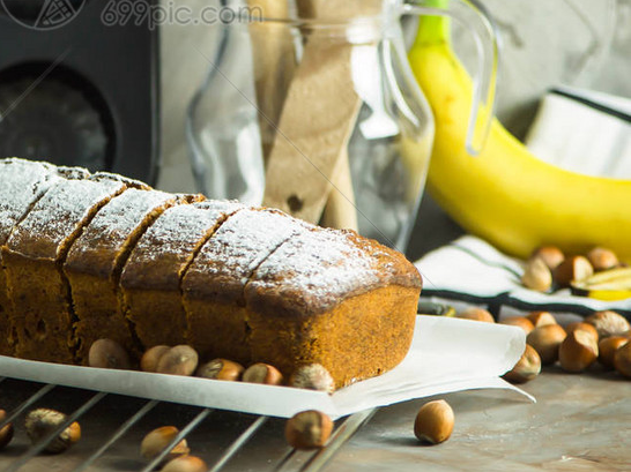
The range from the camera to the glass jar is thirty inches.
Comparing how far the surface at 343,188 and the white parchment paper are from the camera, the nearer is the white parchment paper.
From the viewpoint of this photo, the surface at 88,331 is twenty-six inches away.
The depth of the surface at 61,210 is twenty-six inches.
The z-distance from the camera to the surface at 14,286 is twenty-six inches.
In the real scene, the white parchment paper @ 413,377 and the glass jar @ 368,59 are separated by seven inches, point to point.
